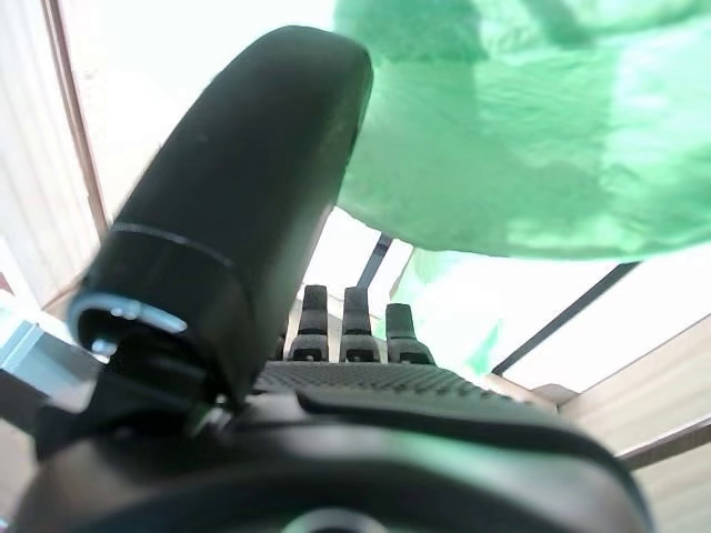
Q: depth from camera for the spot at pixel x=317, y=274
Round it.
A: 31 centimetres
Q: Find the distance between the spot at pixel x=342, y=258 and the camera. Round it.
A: 29 centimetres
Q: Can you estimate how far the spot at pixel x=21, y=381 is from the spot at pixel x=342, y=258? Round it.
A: 27 centimetres
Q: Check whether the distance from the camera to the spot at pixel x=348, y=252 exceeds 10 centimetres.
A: yes
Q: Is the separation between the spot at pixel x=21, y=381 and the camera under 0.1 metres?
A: no
